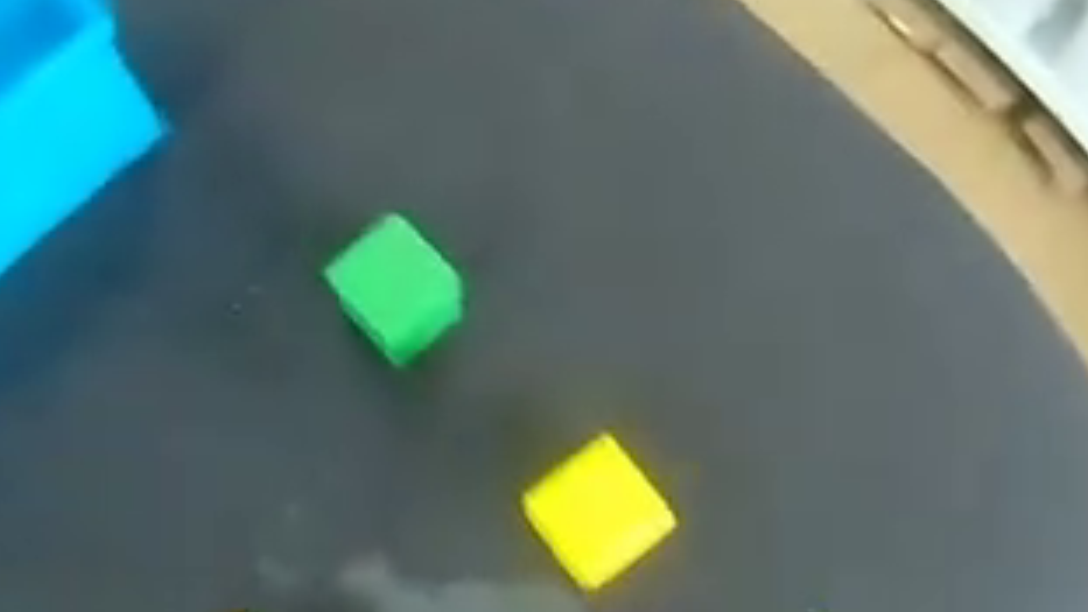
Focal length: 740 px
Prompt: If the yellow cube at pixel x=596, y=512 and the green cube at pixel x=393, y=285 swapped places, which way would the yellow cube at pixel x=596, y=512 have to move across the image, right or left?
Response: left

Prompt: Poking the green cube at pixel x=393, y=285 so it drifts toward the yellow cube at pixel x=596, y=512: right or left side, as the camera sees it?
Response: left

